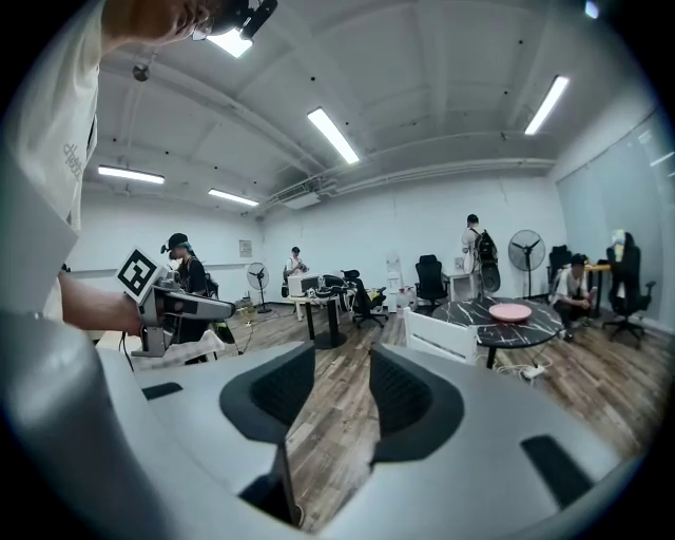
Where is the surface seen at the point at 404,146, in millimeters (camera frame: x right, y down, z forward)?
(1058, -2000, 2169)

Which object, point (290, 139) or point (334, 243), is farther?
point (334, 243)

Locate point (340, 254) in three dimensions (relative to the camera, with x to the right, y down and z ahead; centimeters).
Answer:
(-0.5, -29.9, 384.8)

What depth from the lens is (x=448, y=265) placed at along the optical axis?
2.81 meters

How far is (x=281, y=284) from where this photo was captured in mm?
4714

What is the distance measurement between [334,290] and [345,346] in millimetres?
814

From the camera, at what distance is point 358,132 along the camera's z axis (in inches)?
99.98

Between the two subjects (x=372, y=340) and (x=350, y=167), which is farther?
(x=350, y=167)

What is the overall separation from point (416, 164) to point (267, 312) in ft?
16.56

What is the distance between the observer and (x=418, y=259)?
10.075 ft

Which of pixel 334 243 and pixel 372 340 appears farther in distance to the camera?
pixel 334 243

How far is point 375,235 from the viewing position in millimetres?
3465

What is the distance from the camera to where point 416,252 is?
3.09 m

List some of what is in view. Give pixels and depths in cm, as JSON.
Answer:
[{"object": "chair", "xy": [448, 336], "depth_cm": 47.4}]

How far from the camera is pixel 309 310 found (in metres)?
2.23

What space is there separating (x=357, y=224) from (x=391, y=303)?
1.94 m

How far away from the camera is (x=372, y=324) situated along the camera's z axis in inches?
105.31

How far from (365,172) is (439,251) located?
237.5 centimetres
